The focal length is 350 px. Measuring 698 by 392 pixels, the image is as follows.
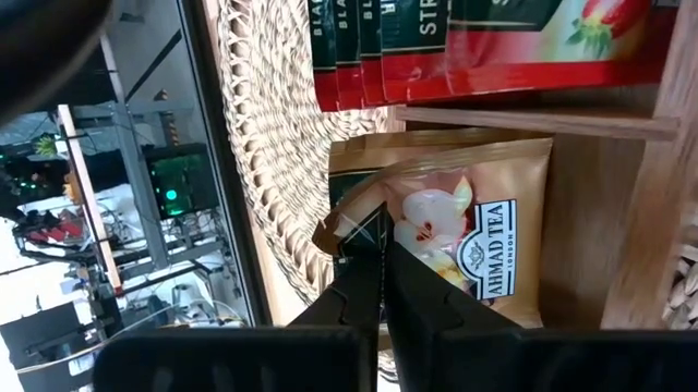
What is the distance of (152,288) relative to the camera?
9.757ft

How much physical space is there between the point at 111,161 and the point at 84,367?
135.7 centimetres

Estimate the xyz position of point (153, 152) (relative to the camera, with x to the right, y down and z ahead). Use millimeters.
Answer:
(-1296, -304, 2304)

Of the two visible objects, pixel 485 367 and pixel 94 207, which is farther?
pixel 94 207

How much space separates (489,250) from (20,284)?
10.657 ft

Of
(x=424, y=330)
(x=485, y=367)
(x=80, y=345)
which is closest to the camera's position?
(x=485, y=367)

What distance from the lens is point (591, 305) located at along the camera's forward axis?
0.388 feet

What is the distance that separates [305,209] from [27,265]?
306.3cm

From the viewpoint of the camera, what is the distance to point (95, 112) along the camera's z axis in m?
2.251

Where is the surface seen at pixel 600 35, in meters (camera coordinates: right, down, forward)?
(0.053, -0.035, 0.074)

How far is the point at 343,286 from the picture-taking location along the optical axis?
75mm

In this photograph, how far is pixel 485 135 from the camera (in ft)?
0.346

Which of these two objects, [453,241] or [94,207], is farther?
[94,207]

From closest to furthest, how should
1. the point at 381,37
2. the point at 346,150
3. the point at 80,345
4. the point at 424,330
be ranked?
the point at 424,330
the point at 381,37
the point at 346,150
the point at 80,345

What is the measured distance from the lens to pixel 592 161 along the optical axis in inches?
4.36

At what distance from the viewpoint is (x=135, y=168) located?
7.315 feet

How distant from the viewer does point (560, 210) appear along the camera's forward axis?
123mm

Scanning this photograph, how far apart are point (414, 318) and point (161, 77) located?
3.453 meters

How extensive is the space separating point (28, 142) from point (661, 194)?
127.20 inches

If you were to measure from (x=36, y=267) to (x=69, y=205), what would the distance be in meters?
0.468

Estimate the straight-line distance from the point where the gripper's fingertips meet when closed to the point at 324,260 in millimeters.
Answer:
161

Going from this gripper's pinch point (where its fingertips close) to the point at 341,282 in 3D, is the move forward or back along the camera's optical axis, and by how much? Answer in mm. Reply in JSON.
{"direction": "back", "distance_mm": 32}

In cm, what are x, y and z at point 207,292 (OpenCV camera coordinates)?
(-116.0, 75.5, 285.3)

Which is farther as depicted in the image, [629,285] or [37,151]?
[37,151]

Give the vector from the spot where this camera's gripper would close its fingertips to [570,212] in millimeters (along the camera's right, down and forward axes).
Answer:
(65, -14, 10)

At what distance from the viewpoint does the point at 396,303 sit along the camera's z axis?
0.270ft

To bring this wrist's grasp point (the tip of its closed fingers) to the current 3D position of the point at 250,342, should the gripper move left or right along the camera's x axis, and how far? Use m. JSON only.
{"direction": "left", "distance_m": 0.020}
